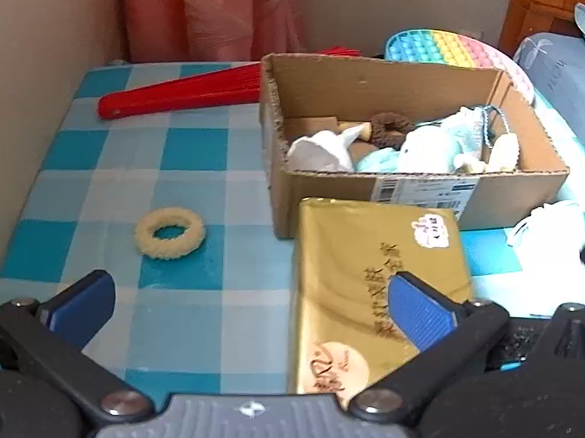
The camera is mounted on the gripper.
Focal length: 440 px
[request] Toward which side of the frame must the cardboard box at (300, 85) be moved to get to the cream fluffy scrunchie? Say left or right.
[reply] Left.
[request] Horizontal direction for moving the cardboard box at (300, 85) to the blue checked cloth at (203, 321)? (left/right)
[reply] Left.
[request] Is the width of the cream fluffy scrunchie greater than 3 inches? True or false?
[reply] False.
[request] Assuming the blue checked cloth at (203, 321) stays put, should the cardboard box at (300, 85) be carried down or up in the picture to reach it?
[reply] Down.
